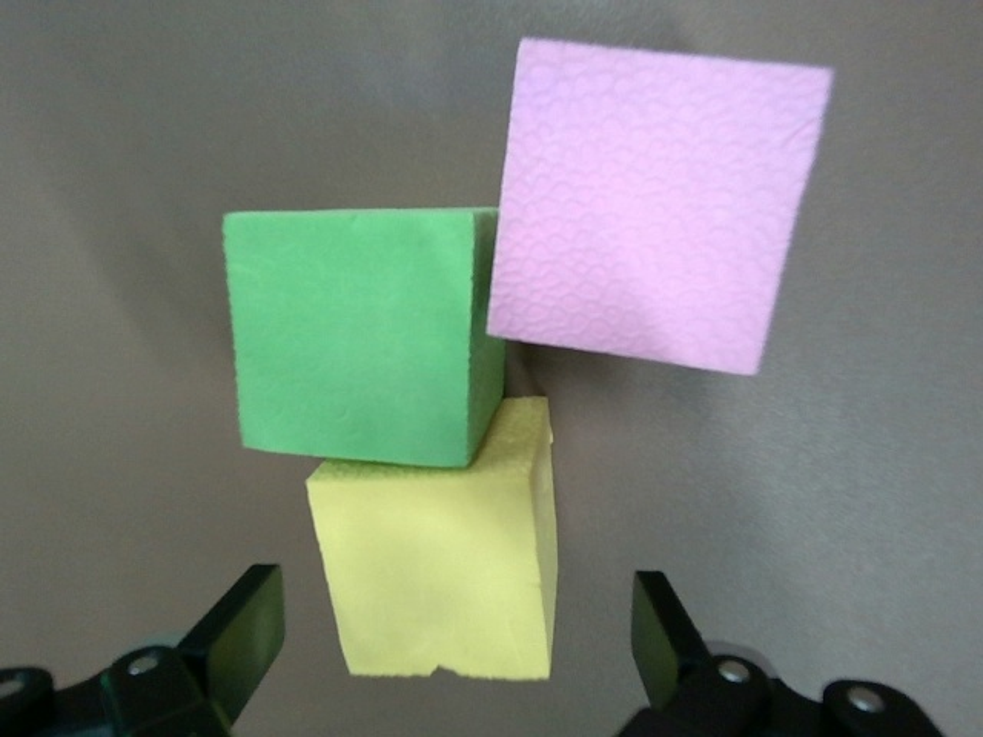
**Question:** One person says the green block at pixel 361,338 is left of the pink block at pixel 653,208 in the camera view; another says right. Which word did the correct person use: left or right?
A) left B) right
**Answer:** A) left

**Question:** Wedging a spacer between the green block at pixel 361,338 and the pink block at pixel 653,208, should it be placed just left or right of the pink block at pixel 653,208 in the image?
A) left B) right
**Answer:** A) left

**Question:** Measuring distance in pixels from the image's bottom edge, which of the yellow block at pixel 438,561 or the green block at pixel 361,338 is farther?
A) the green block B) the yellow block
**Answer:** A) the green block

